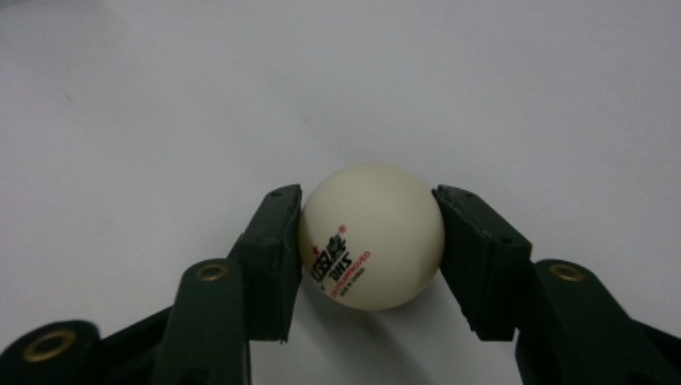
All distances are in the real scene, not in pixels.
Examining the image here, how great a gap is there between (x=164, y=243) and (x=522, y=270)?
0.337ft

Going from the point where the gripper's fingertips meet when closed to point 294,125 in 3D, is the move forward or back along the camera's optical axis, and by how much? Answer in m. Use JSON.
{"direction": "forward", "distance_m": 0.022}

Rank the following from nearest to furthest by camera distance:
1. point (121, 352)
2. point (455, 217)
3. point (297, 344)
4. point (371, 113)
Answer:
point (121, 352) < point (455, 217) < point (297, 344) < point (371, 113)

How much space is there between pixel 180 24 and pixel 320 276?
0.440ft

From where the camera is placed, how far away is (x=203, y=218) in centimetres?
11.7

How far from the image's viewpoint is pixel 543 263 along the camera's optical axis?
6.9cm

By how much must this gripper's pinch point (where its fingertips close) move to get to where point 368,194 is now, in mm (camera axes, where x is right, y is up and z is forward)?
(-2, 6, -34)

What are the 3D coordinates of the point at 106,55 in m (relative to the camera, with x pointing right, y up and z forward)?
(-0.096, 0.056, 0.142)

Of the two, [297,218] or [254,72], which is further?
[254,72]

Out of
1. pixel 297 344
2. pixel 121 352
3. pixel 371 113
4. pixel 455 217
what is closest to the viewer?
pixel 121 352

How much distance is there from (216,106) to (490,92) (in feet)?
0.37

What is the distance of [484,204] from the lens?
0.09 meters

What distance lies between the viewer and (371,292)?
0.250 feet

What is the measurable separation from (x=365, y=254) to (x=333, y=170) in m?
0.06

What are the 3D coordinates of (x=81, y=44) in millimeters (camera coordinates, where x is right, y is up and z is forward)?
(-108, 62, 144)

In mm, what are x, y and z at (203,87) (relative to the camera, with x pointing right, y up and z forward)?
(-54, 42, 139)

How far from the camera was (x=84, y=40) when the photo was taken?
0.475 feet

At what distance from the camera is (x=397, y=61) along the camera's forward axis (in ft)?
0.49

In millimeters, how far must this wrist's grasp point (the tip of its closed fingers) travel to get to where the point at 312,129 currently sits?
42

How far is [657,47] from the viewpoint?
16.5 centimetres

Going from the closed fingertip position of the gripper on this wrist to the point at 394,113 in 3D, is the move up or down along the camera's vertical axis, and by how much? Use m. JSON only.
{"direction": "up", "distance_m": 0.038}

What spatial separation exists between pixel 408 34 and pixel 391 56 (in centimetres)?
1.7

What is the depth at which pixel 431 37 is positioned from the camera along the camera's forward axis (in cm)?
15.8

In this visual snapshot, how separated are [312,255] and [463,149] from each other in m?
0.08

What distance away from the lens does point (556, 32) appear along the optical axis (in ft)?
0.54

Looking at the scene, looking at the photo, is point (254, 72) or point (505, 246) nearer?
point (505, 246)

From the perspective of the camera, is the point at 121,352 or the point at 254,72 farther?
the point at 254,72
